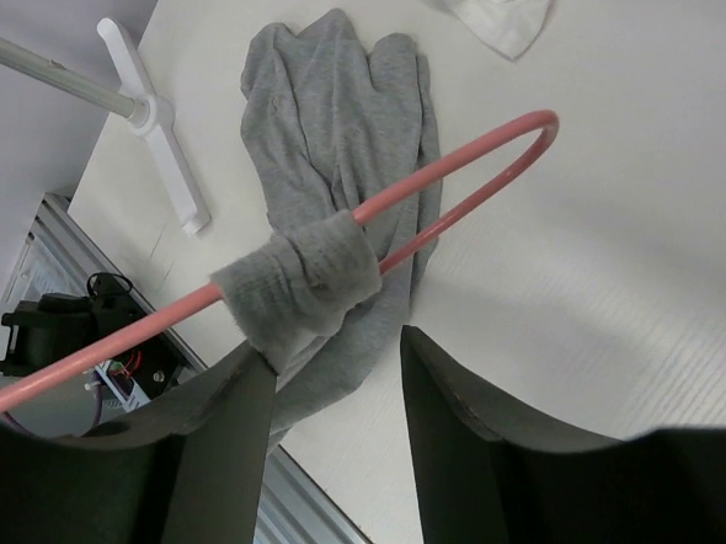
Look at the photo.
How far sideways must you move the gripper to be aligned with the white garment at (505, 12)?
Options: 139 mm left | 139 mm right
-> 139 mm right
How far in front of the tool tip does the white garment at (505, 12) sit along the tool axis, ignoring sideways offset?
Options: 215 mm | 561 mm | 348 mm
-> 348 mm
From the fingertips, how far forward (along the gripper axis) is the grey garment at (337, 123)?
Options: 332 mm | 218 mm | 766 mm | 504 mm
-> 332 mm
